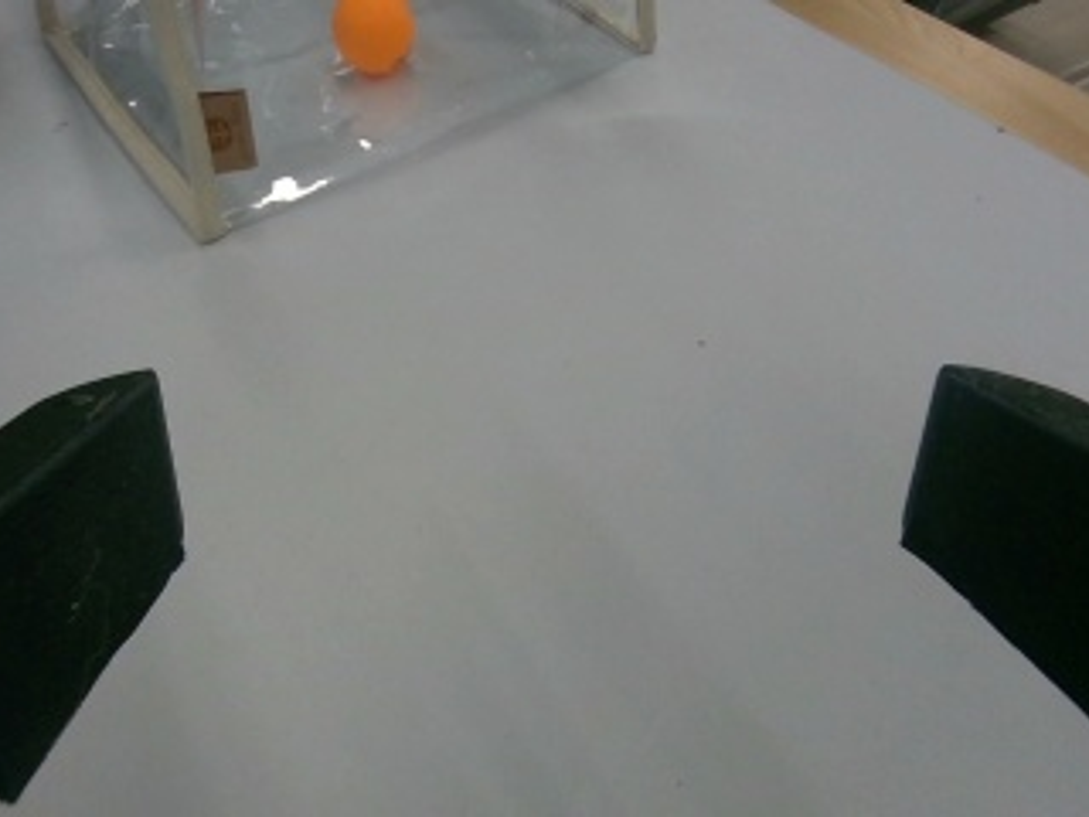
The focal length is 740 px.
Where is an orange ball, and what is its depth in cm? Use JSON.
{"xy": [376, 52], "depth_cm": 36.0}
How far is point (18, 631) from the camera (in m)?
0.062
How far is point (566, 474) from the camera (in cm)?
23.7
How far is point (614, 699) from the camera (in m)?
0.198
